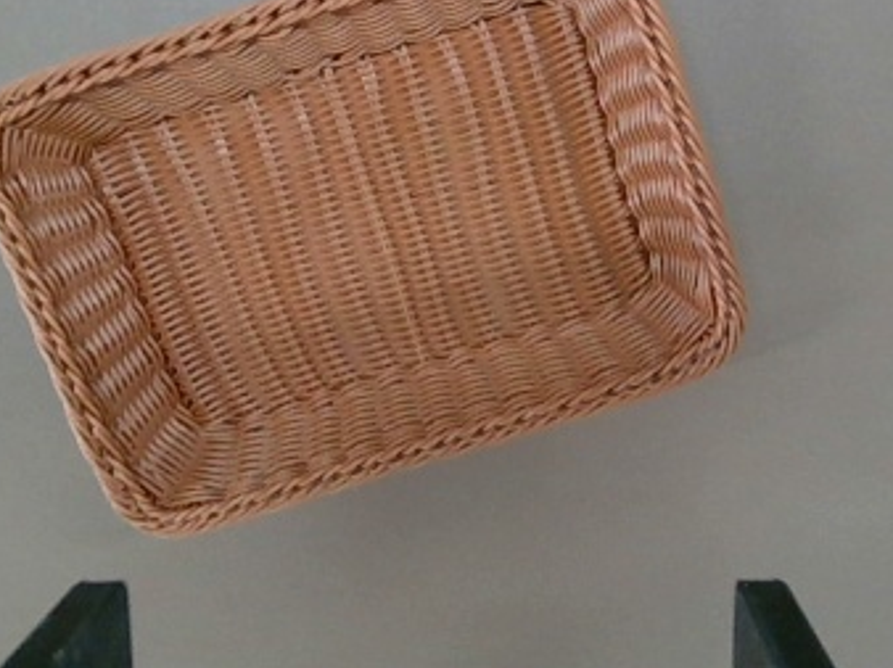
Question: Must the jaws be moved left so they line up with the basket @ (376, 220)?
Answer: yes

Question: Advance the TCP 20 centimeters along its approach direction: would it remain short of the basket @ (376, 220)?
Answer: yes

